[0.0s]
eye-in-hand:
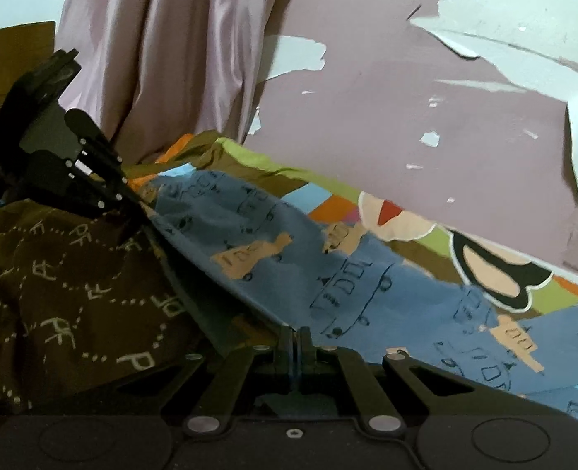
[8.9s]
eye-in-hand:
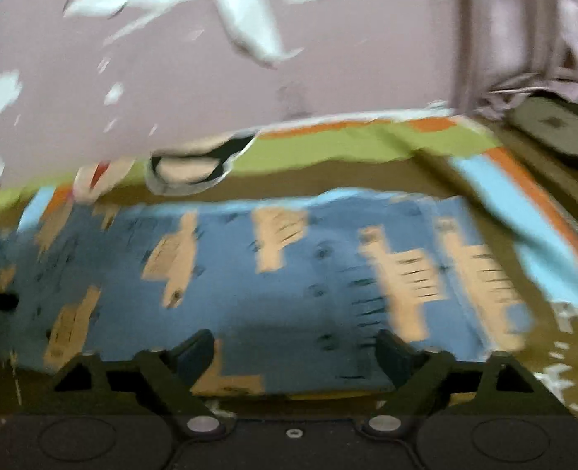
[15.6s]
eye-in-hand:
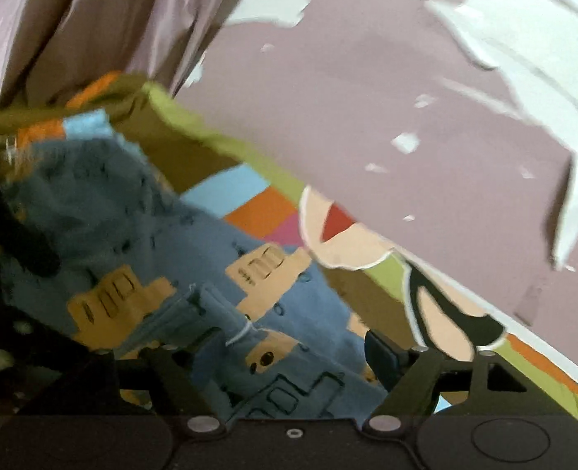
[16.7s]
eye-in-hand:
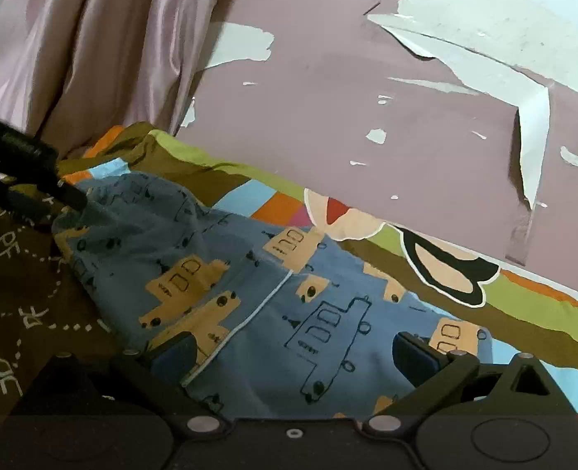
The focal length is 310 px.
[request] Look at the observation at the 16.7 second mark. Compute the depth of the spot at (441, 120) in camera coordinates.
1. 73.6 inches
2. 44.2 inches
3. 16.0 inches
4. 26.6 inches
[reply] 3. 16.0 inches
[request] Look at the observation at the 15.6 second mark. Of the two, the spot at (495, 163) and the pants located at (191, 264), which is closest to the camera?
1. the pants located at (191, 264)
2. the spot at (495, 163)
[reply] 1. the pants located at (191, 264)
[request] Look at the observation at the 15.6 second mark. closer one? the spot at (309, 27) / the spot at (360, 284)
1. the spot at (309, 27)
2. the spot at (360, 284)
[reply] 2. the spot at (360, 284)
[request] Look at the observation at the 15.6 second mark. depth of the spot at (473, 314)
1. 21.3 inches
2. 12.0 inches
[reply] 2. 12.0 inches
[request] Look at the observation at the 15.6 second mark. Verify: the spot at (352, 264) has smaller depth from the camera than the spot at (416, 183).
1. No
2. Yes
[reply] 2. Yes
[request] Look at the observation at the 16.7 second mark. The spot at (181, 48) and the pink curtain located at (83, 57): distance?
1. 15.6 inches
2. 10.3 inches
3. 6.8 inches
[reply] 3. 6.8 inches
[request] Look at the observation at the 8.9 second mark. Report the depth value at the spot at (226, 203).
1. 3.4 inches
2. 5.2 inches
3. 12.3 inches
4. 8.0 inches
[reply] 3. 12.3 inches
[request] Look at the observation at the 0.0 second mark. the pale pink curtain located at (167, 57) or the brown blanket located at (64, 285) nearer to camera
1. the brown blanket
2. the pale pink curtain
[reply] 1. the brown blanket
